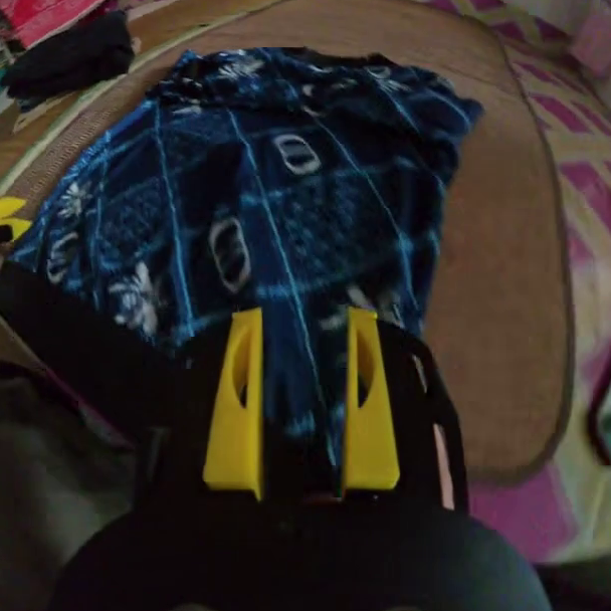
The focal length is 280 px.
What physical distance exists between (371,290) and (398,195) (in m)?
0.12

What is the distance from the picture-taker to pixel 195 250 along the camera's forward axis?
0.28 meters

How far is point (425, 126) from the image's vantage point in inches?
13.63

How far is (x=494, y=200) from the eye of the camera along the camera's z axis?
0.31 metres

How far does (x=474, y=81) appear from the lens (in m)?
0.45

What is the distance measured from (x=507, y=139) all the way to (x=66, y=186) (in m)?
0.73

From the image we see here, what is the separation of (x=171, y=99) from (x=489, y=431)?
676mm

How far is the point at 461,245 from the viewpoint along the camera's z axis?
281mm

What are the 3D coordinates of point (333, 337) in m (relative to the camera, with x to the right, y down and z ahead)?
(0.024, 0.027, 0.241)

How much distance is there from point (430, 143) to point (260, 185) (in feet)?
0.78

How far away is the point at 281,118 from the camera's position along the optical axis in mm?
364

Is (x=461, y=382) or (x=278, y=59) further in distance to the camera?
(x=278, y=59)

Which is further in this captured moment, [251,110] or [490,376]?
[251,110]

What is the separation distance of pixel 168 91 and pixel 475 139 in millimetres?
548

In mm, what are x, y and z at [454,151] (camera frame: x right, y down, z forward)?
(205, -213, 328)

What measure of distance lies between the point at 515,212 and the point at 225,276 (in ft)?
1.20

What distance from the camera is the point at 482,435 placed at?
0.717 ft

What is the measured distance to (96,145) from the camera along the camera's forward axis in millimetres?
369

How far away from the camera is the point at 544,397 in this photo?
0.737ft

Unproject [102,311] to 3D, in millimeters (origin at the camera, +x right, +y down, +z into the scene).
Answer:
(-214, 5, 255)
